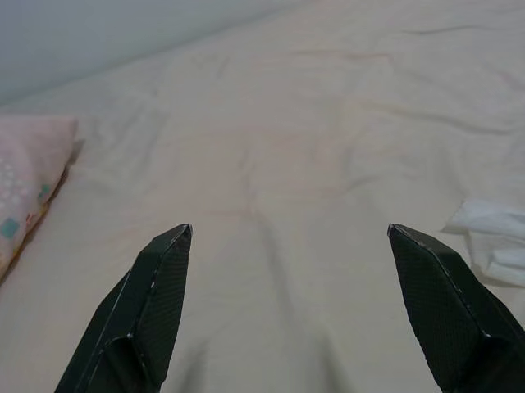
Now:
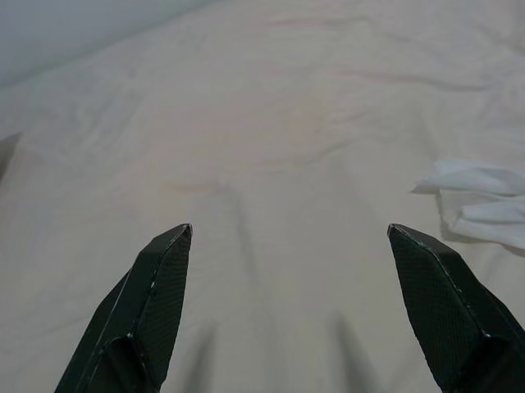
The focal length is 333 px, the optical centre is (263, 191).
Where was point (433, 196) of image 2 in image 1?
[462, 236]
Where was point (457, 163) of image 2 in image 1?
[485, 206]
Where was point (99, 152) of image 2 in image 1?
[125, 169]
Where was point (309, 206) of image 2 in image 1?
[339, 239]
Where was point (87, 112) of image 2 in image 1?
[112, 128]
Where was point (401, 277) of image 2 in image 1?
on the gripper
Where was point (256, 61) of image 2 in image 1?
[280, 90]
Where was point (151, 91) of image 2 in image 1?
[176, 111]
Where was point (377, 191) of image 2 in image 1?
hidden
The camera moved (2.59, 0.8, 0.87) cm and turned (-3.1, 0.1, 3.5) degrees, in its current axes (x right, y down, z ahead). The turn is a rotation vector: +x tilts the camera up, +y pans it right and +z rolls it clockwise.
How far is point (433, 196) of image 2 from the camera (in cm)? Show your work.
Match in image 1: (462, 236)
Lens distortion: small
With the camera's turn undone = (462, 236) rotated by (3.1, -0.1, -3.5) degrees = (462, 206)
Parallax in x = 462 - 433 = 29 px
Pixels from centre = 462 - 263 = 199 px
Depth = (focal length · move right - pixels from centre · move ahead) / parallax = (333 · 2.59 - 199 · 0.87) / 29 = (862.47 - 173.13) / 29 = 689.34 / 29 = 23.8 cm
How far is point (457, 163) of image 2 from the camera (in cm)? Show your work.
Match in image 1: (485, 206)
Lens distortion: small
With the camera's turn undone = (485, 206) rotated by (3.1, -0.1, -3.5) degrees = (484, 174)
Parallax in x = 484 - 457 = 27 px
Pixels from centre = 484 - 263 = 221 px
Depth = (focal length · move right - pixels from centre · move ahead) / parallax = (333 · 2.59 - 221 · 0.87) / 27 = (862.47 - 192.27) / 27 = 670.2 / 27 = 24.8 cm
